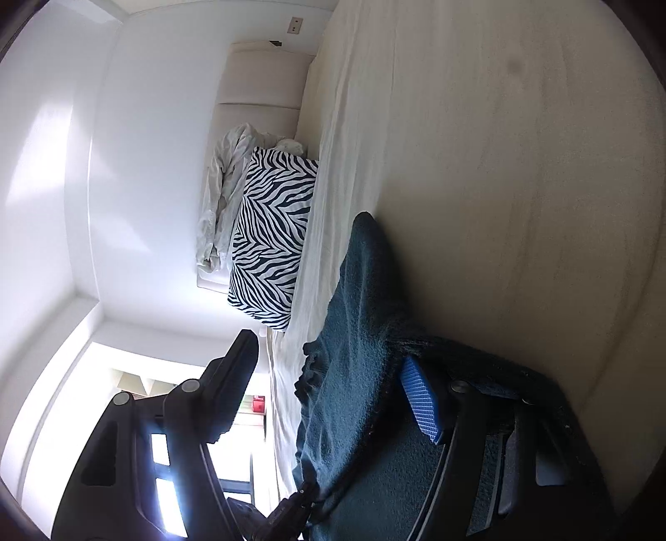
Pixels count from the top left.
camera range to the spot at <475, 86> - 9.8 cm
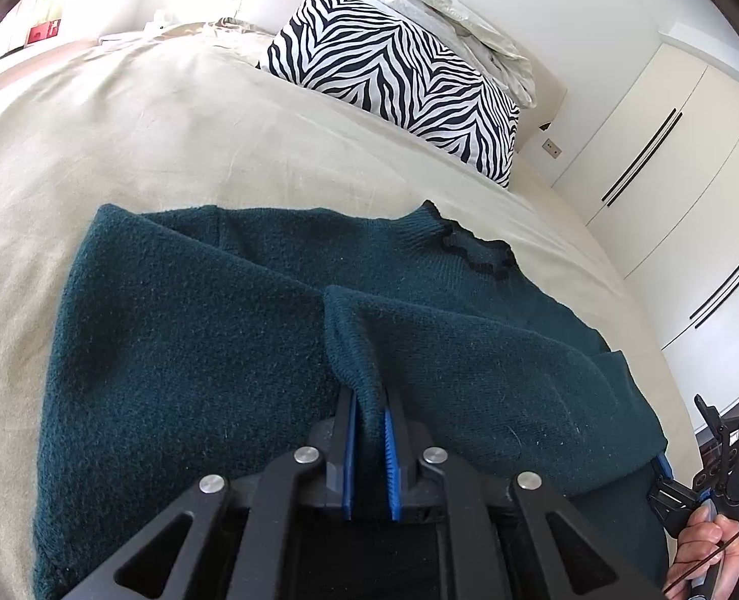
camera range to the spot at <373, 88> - 49.6 cm
